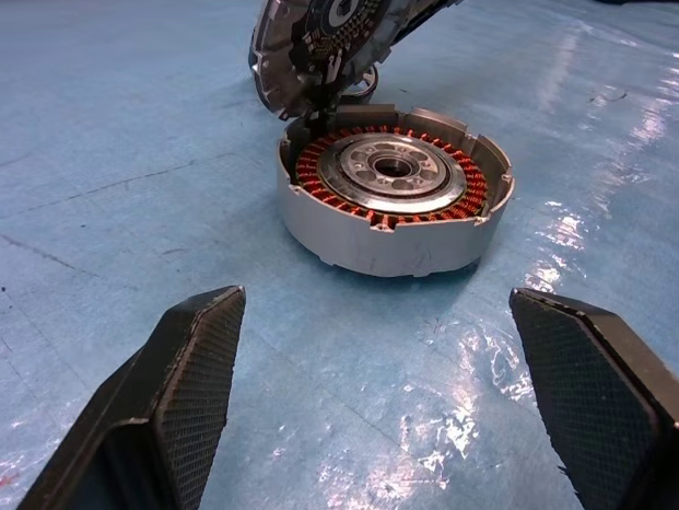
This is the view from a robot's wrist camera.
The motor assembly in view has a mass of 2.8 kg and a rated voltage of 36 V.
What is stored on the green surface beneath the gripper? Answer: The surface is blue, not green.
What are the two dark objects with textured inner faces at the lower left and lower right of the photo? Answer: The gripper's fingers.
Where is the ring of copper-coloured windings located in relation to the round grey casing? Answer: The ring of copper-coloured windings is inside the round grey casing.
What distance separates the point at [528, 317] from the housing near [390, 193]? [inches] Answer: About 2.9 inches, straight-line.
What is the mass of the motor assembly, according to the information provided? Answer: 2.8 kg
Can you tell how far the housing near [390, 193] is from the camera? [inches] Answer: About 6.3 inches from the camera.
